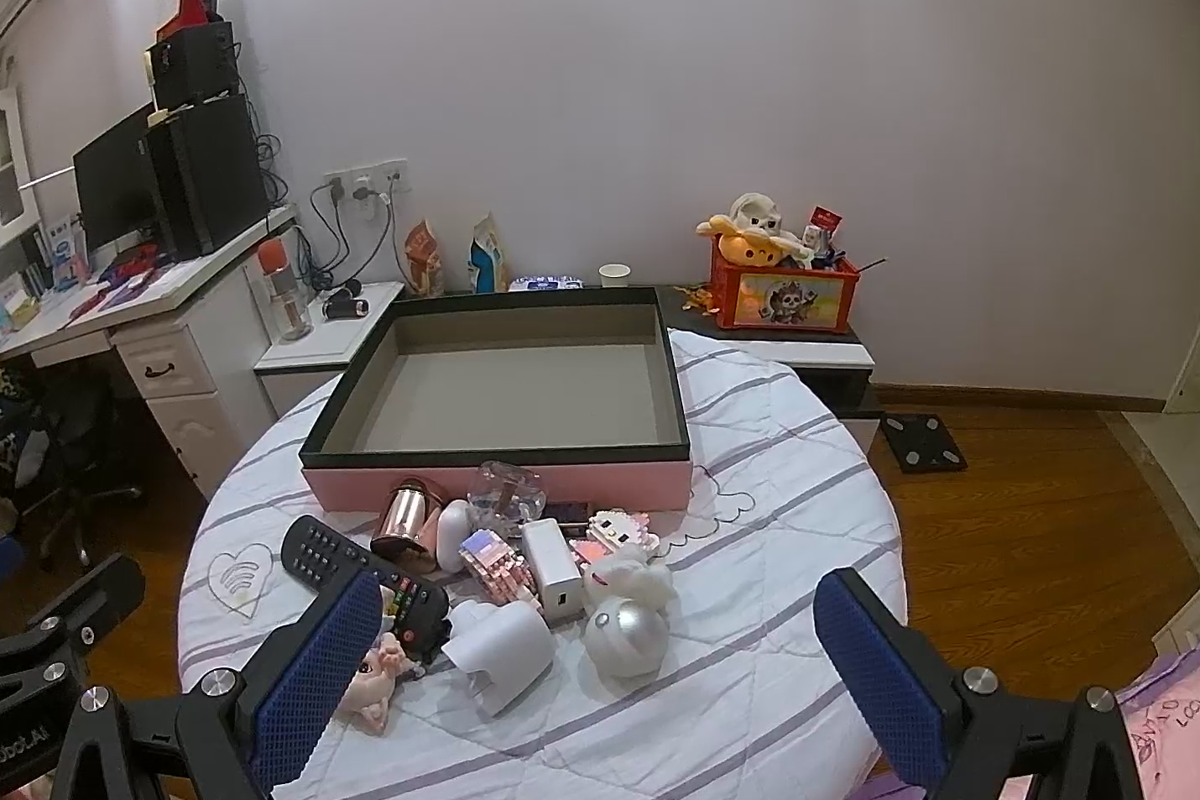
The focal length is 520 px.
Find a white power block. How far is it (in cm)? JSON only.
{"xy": [552, 567], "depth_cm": 28.9}
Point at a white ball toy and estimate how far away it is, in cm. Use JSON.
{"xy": [628, 635], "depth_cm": 24.8}
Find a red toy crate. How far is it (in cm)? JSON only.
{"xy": [780, 292], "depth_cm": 108.4}
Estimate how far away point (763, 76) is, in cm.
97.6
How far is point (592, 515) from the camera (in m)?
0.352
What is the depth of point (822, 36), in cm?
88.6
